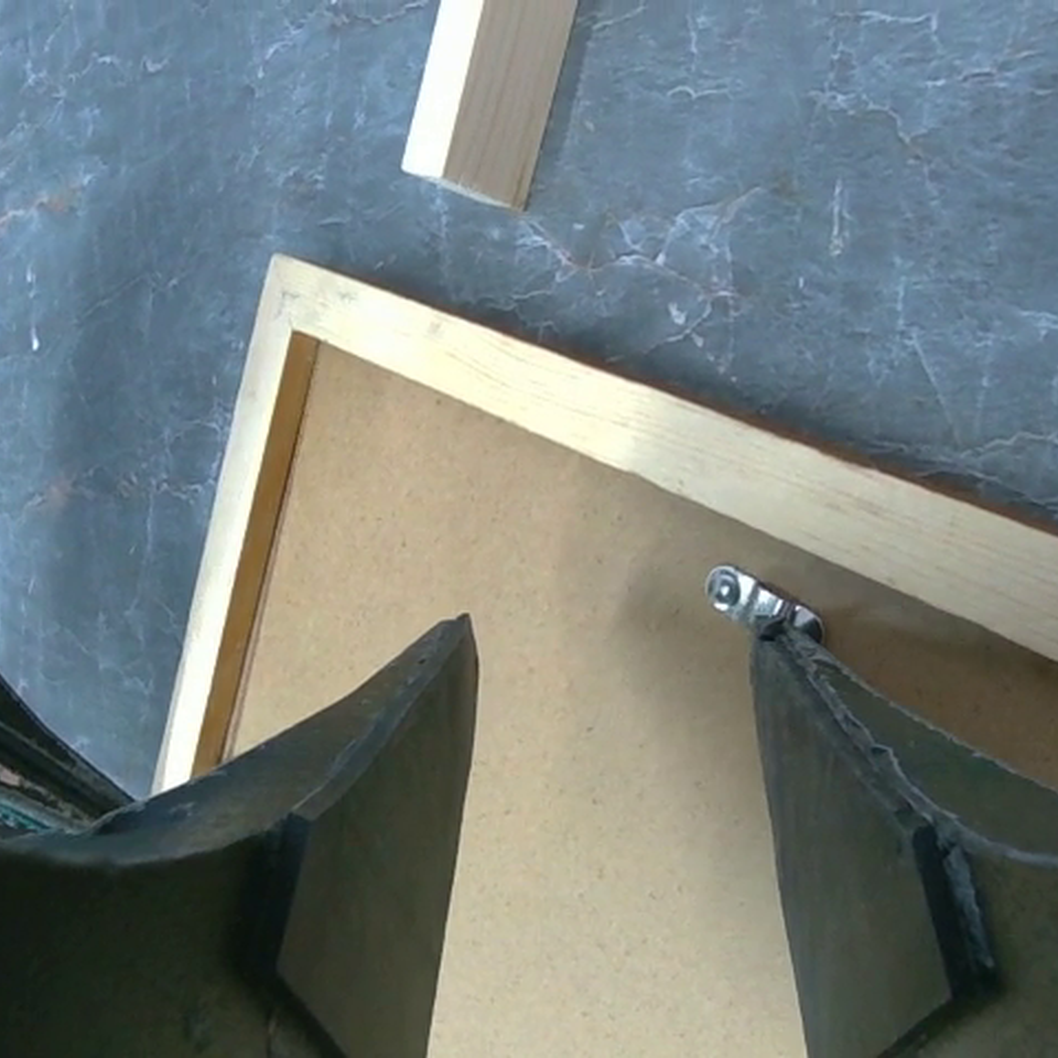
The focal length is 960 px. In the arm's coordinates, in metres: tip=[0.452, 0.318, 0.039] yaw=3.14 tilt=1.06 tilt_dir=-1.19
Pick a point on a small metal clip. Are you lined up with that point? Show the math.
Small metal clip: pixel (741, 596)
Where the gripper would land, going straight down: (680, 633)
Offset right in the picture: about 0.013 m
Offset up in the picture: about 0.007 m
Picture right, in the arm's axes = (cos(yaw), sin(yaw)) = (cos(3.14), sin(3.14)) = (-1.000, 0.002)
Picture up, in the arm's axes = (-sin(yaw), cos(yaw)) = (-0.002, -1.000)
Move = offset right * picture right + offset up * picture up = 0.013 * (-1.000, 0.002) + 0.007 * (-0.002, -1.000) = (-0.013, -0.007) m
Goal = tip + move = (0.452, 0.318) + (-0.013, -0.007) = (0.439, 0.311) m
Length of the move = sqrt((-0.013)^2 + (-0.007)^2) = 0.015 m
Lined up (within 0.02 m)? 0.015 < 0.02, so yes
